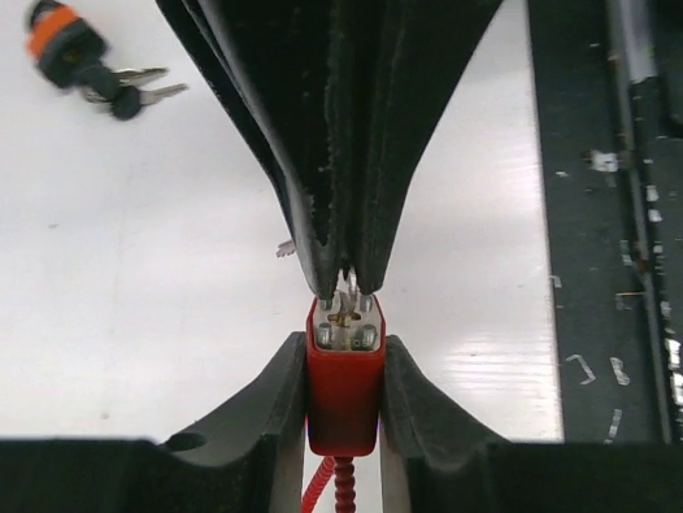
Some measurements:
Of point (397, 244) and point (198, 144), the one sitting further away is point (198, 144).
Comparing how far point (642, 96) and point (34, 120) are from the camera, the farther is point (34, 120).
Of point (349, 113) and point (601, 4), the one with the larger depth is point (601, 4).
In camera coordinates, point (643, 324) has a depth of 22.3 cm.
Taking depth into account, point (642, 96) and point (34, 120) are 37.2 cm apart.
